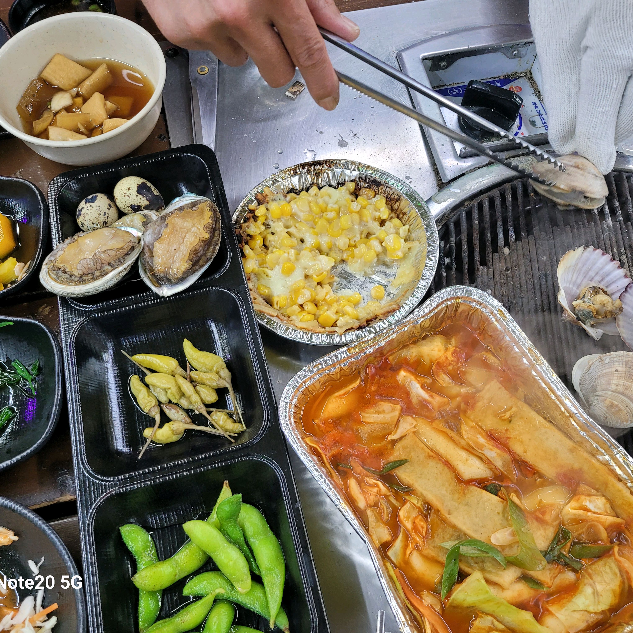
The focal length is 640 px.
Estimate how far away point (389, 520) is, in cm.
34.8
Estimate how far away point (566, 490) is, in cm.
34.6
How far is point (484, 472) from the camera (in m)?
0.345
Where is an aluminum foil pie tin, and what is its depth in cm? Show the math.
Location: (347, 280)
Edge pixels: (320, 160), (392, 325)
Size in pixels = sqrt((392 - 320)^2 + (325 - 160)^2) = 180 px
Physical size ≈ 12.5 cm
Depth = focal length * physical size / size in pixels = 640 * 12.5 / 180 = 44.4 cm
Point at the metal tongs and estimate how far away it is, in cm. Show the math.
Location: (444, 103)
Edge pixels: (319, 29), (552, 183)
Size in pixels = sqrt((552 - 319)^2 + (183 - 29)^2) = 279 px
Physical size ≈ 17.3 cm
Depth = focal length * physical size / size in pixels = 640 * 17.3 / 279 = 39.7 cm
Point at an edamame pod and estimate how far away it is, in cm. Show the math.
Location: (265, 555)
Edge pixels: (246, 503), (274, 625)
Size in pixels = sqrt((274 - 246)^2 + (625 - 503)^2) = 125 px
Physical size ≈ 7.1 cm
Depth = focal length * physical size / size in pixels = 640 * 7.1 / 125 = 36.4 cm
